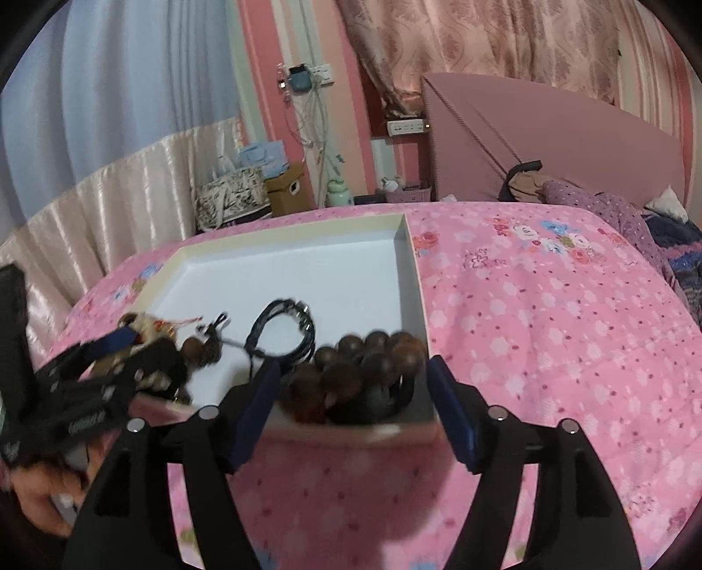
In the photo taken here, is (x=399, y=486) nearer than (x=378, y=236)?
Yes

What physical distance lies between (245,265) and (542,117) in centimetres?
123.6

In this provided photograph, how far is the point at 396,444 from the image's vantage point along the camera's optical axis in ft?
0.447

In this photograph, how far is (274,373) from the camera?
10.4 centimetres

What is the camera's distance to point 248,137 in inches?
40.43

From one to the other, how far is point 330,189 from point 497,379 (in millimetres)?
1097

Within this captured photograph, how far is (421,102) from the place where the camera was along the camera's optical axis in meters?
0.882

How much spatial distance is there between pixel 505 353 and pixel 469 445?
130 millimetres

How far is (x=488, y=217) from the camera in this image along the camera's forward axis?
12.38 inches

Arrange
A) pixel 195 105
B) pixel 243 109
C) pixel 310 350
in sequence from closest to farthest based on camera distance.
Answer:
pixel 310 350 < pixel 195 105 < pixel 243 109

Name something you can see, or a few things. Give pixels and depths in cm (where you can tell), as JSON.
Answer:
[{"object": "wooden beads", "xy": [369, 364], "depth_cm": 12.3}, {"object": "black bracelet", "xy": [285, 329]}, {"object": "floral bedspread", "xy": [549, 329], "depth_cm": 17.3}]

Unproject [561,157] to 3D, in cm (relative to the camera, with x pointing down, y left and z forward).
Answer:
(-56.4, -91.2, 80.3)

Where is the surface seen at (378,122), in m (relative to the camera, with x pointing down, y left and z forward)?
(-0.680, -0.110, 0.960)

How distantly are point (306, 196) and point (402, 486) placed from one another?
1160 millimetres

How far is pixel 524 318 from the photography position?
0.187 m

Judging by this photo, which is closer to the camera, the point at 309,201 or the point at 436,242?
the point at 436,242

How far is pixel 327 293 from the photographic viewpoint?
10.31 inches

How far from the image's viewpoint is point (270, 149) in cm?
101.4
